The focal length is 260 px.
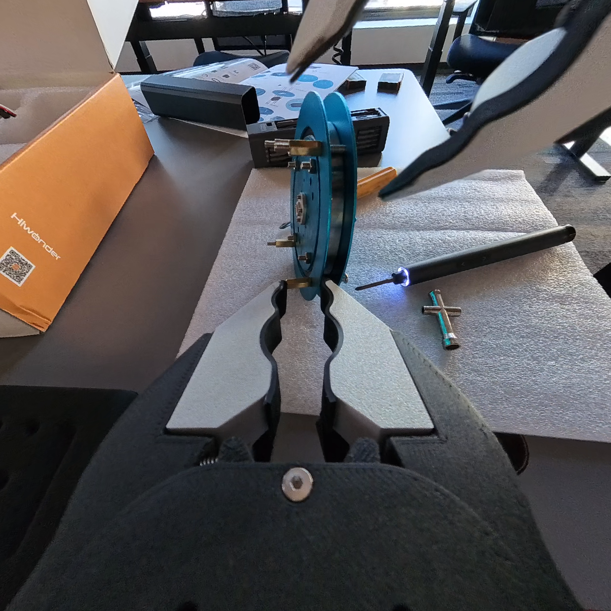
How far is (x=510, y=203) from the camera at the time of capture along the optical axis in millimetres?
258

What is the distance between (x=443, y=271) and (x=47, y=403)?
27.3cm

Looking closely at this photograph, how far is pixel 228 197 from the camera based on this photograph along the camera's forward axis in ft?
0.95

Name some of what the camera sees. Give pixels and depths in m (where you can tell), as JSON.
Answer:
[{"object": "blue two-disc metal assembly", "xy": [317, 205], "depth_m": 0.127}, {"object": "leaflet", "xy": [297, 79]}, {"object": "black bit case", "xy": [367, 132], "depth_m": 0.312}, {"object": "white foam mat", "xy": [462, 380], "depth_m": 0.161}, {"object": "small metal cross wrench", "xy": [441, 317], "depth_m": 0.180}, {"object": "black electric screwdriver", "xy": [479, 257], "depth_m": 0.201}]

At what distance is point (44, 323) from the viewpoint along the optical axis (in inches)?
7.56

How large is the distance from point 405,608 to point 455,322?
0.18 meters

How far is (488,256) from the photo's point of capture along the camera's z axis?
20.3 cm

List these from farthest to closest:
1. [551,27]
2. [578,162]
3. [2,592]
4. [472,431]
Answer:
1. [578,162]
2. [551,27]
3. [2,592]
4. [472,431]

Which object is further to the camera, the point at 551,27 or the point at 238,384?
the point at 551,27

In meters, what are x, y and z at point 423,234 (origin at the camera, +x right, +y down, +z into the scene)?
(0.110, -0.066, 0.238)

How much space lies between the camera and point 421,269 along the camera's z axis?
0.639 ft

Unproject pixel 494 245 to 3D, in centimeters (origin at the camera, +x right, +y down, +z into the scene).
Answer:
(15.1, -4.8, 20.5)

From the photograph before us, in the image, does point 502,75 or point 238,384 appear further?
point 502,75

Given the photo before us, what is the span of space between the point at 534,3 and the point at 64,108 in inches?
58.56

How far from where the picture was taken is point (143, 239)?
0.832 ft

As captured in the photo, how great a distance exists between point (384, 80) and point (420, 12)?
327.0 cm

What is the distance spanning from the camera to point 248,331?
0.10 metres

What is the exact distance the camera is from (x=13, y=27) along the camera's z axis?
0.26 meters
